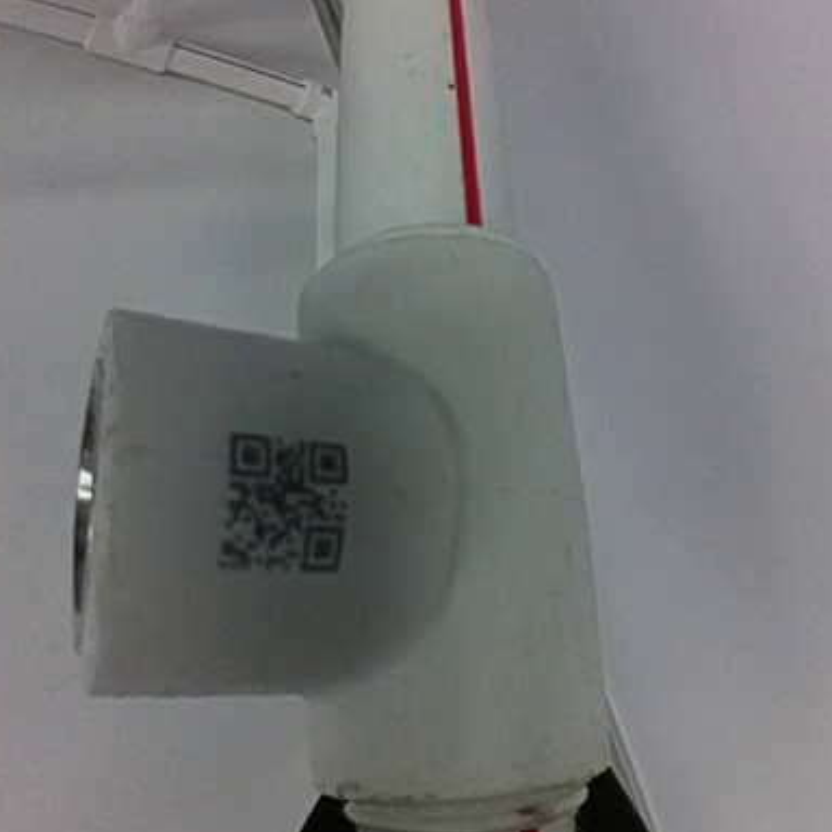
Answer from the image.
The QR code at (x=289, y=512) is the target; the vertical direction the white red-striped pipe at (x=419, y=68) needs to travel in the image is down.
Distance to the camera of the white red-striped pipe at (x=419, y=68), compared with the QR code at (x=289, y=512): farther.
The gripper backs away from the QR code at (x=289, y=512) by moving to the right.
